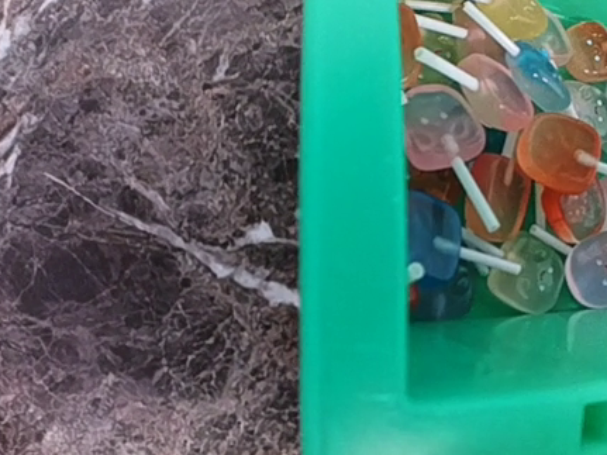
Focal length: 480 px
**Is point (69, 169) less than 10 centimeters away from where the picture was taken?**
No

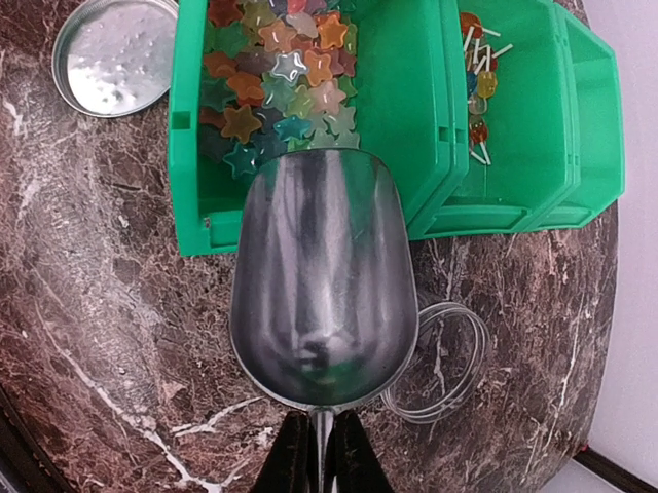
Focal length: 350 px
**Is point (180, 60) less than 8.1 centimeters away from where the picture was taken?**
No

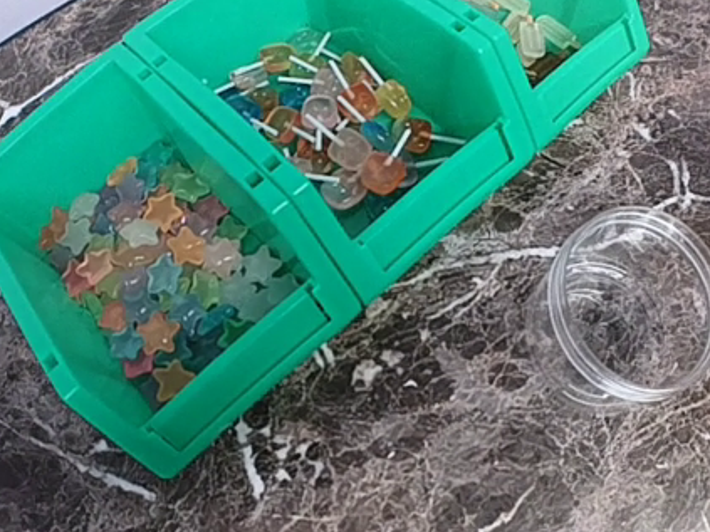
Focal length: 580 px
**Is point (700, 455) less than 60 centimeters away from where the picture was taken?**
Yes

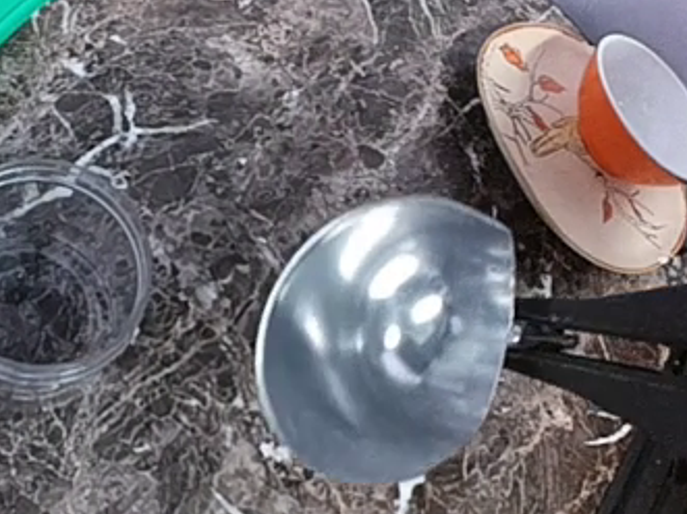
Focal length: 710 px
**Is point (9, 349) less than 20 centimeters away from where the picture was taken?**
No

